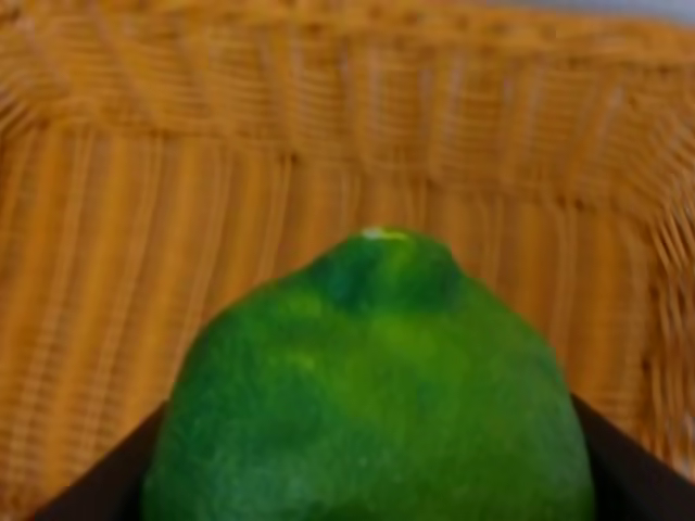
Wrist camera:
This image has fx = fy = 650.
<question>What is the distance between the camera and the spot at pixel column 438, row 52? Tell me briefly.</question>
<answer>Around 19.5 cm.</answer>
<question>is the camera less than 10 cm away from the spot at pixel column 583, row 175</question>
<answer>no</answer>
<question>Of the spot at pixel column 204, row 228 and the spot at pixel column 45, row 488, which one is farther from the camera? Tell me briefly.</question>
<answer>The spot at pixel column 204, row 228 is further.</answer>
